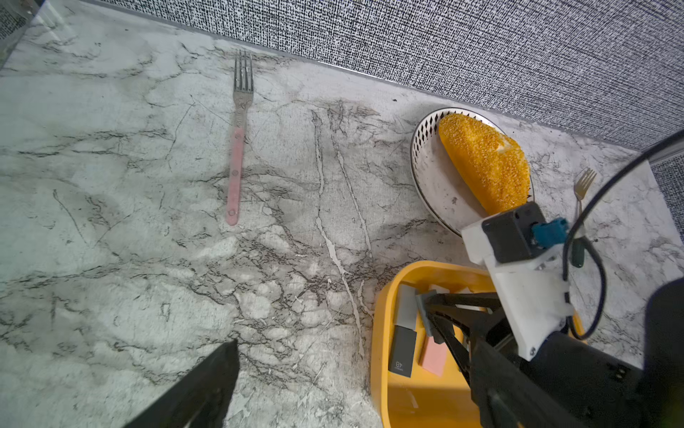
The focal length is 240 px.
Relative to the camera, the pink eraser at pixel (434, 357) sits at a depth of 266 mm.
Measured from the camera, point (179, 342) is 219 mm away.
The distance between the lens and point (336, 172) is 314 mm.
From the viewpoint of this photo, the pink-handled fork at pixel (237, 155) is 282 mm away.
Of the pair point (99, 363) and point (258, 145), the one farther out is point (258, 145).
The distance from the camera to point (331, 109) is 343 mm.
